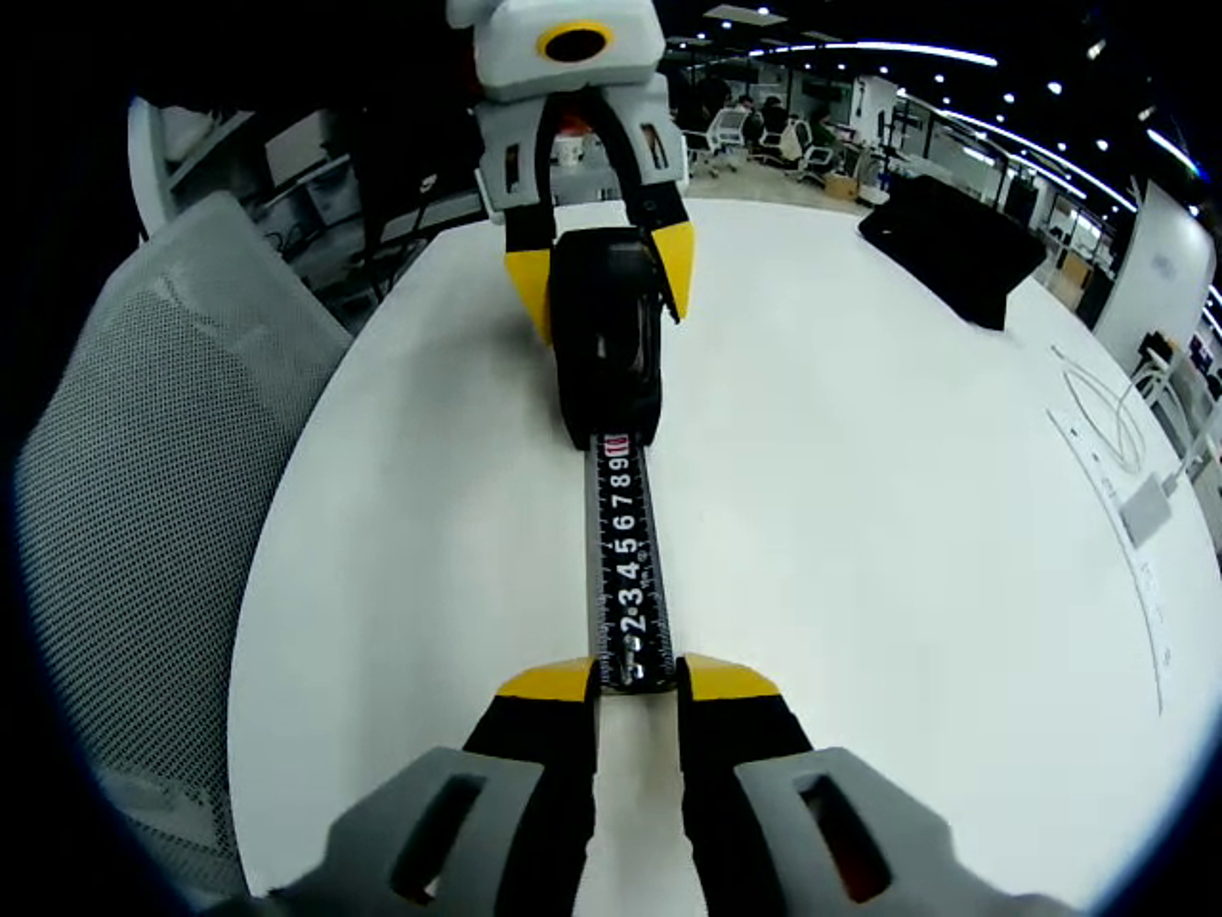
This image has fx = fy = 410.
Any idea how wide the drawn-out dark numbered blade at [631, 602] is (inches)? Maybe 0.8 inches.
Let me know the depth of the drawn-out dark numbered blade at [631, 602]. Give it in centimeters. 13.1 centimeters.
